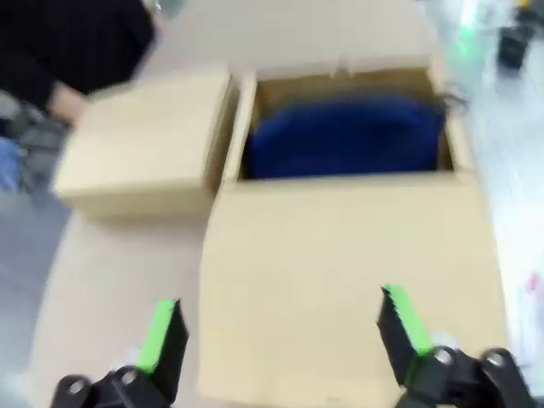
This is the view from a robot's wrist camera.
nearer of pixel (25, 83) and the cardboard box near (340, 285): cardboard box near (340, 285)
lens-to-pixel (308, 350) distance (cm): 23.8
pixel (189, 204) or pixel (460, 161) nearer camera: pixel (460, 161)
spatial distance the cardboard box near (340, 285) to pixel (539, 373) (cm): 35.8
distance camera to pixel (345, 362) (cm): 22.6
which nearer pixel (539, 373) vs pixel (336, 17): pixel (539, 373)
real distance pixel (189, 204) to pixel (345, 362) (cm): 25.3
